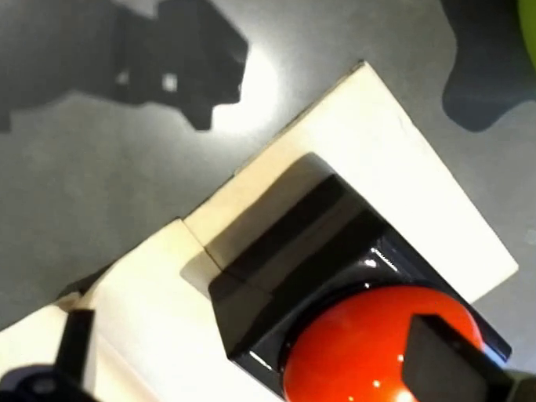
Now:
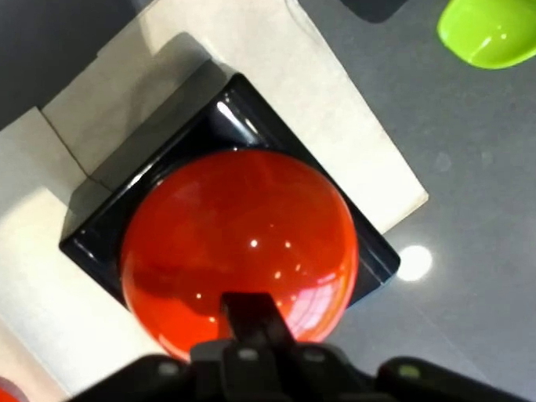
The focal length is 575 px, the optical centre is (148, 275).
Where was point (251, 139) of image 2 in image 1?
[397, 274]
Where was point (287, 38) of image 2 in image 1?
[399, 149]
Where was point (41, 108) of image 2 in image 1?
[184, 219]
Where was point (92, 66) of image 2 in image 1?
[229, 183]
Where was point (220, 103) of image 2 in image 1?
[372, 249]
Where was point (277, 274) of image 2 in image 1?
out of view
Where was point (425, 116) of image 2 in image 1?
[518, 202]
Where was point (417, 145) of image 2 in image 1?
[509, 225]
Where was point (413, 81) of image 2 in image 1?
[508, 174]
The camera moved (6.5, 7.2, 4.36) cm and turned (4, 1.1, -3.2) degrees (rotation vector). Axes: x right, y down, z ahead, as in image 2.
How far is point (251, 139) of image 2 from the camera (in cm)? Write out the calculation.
In image 1: (397, 274)
Lens distortion: small
Without the rotation = (397, 274) rotated by (-4, -1.1, 3.2) degrees = (383, 328)
Shift in y = 328 − 139 = 189 px
Pixels from centre = 328 − 275 = 53 px
Depth = (focal length × move down − pixels from centre × move ahead) ÷ shift = (575 × 7.2 − 53 × 4.36) ÷ 189 = (4140 − 231.08) ÷ 189 = 3908.92 ÷ 189 = 20.7 cm
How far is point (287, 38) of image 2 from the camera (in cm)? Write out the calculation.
In image 1: (399, 149)
Lens distortion: small
Without the rotation = (399, 149) rotated by (-4, -1.1, 3.2) degrees = (388, 205)
Shift in y = 205 − 38 = 167 px
Pixels from centre = 205 − 275 = -70 px
Depth = (focal length × move down − pixels from centre × move ahead) ÷ shift = (575 × 7.2 − (-70) × 4.36) ÷ 167 = (4140 − (-305.2)) ÷ 167 = 4445.2 ÷ 167 = 26.6 cm
